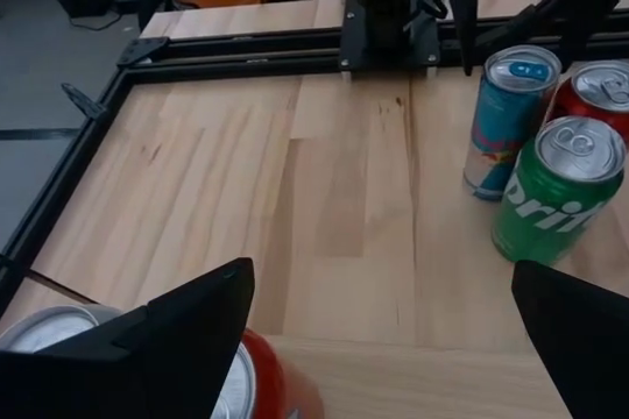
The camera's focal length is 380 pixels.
Held up as a printed transparency and seen from its reverse side, which side of the blue-and-white can at (520, 77) would the white-and-orange can at (269, 391) be on, right or left? Answer: Right.
Suppose a sheet of paper hides the photo's right half. Would most of the silver-topped can at (608, 93) be hidden? Answer: Yes.
From the camera's view, to catch the blue-and-white can at (520, 77) before it topples sideways into the white-and-orange can at (269, 391), put the support on its left or right side? Answer: Left.
For the green can at (566, 178) to come early in a sideways sweep across the picture, which side should the sweep start on, left or right? Answer: Right.
To approach the silver-topped can at (608, 93), should a gripper at the image's centre head left or right in the picture? Answer: Right.
If an editor dragged the two together until they overlapped, respecting occlusion by depth, which of the silver-topped can at (608, 93) or the white-and-orange can at (269, 391) would stay fully visible? Answer: The white-and-orange can.
